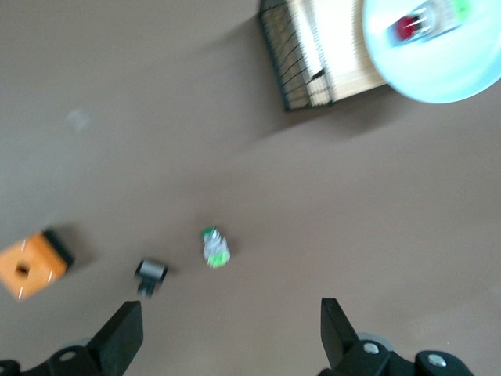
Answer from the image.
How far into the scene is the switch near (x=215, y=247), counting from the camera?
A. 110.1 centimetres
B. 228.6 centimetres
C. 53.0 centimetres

C. 53.0 centimetres

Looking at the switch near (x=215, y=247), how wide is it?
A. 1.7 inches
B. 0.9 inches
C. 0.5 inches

A. 1.7 inches

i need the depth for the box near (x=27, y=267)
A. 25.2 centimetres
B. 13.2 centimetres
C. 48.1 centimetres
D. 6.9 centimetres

C. 48.1 centimetres

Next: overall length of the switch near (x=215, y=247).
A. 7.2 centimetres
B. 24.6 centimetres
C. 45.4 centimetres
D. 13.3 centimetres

A. 7.2 centimetres

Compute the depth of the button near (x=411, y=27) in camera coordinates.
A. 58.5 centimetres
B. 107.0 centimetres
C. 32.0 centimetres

C. 32.0 centimetres

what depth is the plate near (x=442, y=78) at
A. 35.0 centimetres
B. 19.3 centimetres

A. 35.0 centimetres

